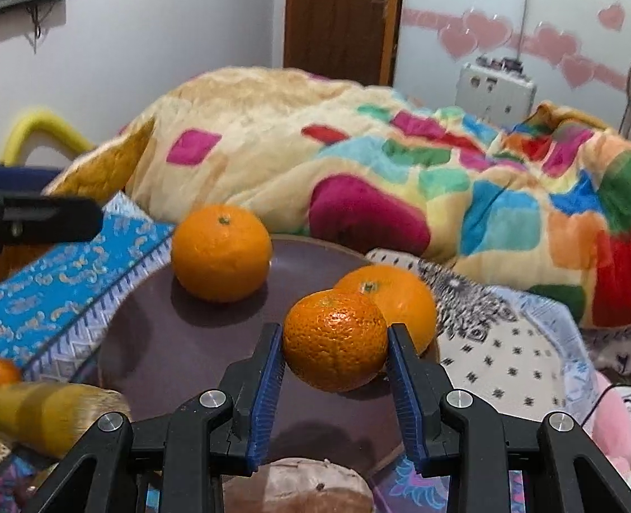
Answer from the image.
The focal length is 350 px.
The dark round plate near (208, 361) to the patterned bedspread near (57, 283), how far, in cm? A rough figure will do. Spell it out.
Seventeen centimetres.
What is the depth value of the dark round plate near (208, 361), in cm? A rough figure will do. Spell it out.
Nineteen centimetres.
Pixel (523, 78) closer than the patterned bedspread near (57, 283)? Reply YES or NO.
NO.
pixel (342, 206) or pixel (542, 163) nearer to camera
Pixel (342, 206).
